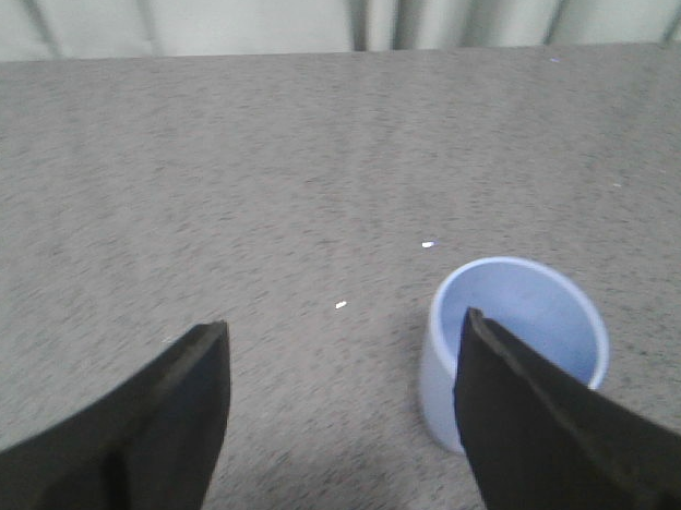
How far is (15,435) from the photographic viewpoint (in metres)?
0.314

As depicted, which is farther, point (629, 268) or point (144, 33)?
point (144, 33)

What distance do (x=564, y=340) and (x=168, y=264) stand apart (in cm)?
26.6

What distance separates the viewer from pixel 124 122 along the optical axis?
475mm

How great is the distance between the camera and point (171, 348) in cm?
10.0

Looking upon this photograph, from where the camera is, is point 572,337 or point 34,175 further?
point 34,175

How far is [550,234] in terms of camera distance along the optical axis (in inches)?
16.42

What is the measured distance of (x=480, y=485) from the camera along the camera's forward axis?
10.5 cm

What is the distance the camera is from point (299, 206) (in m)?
0.425

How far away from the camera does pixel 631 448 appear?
2.73 inches

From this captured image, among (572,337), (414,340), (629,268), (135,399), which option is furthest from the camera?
(629,268)

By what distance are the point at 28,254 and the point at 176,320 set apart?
0.411ft

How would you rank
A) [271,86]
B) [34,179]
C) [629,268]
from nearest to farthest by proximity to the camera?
[629,268] < [34,179] < [271,86]

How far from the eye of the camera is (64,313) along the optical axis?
36.1 cm

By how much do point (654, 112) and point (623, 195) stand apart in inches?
5.05

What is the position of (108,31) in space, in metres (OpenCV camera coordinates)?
(-0.220, -0.213, 0.503)

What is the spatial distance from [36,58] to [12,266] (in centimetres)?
25.2

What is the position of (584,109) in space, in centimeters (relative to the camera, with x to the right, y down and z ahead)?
(23.5, -14.0, 51.2)

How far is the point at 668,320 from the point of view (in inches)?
14.67

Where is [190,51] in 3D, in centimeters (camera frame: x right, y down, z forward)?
(-15.2, -20.7, 53.9)

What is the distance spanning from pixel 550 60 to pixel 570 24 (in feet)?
0.237

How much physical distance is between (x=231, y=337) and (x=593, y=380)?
21.7 cm
